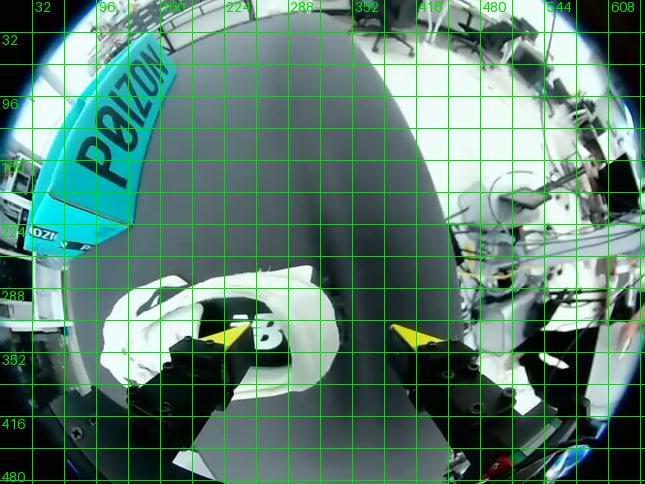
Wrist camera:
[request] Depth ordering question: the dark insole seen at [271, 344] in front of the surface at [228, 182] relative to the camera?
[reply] Yep
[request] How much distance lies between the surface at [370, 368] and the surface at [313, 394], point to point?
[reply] About 0.065m
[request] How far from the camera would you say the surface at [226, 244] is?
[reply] About 0.206m
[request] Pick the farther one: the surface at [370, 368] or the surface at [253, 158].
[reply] The surface at [253, 158]
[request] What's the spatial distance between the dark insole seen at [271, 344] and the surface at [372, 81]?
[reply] About 0.363m
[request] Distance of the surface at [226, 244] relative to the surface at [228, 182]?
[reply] About 0.072m
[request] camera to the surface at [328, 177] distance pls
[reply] About 0.217m
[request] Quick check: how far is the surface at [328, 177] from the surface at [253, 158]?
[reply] About 0.092m
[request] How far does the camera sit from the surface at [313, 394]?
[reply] About 0.180m
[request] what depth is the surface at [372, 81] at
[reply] About 0.247m
